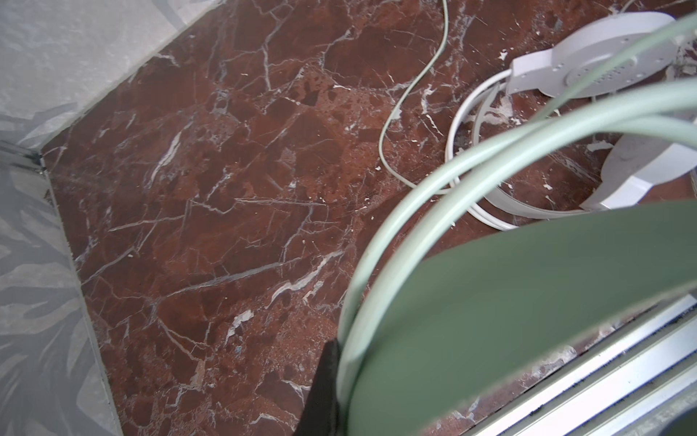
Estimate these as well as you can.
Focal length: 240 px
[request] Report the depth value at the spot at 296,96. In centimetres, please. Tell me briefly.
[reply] Roughly 37.6 centimeters from the viewpoint.
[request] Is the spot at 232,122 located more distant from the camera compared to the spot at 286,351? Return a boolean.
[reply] true
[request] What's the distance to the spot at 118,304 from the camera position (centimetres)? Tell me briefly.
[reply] Somewhere near 37.1 centimeters.
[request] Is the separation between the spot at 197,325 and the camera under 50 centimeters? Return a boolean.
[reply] true
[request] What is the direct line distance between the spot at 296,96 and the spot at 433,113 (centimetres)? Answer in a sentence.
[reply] They're about 20.5 centimeters apart.
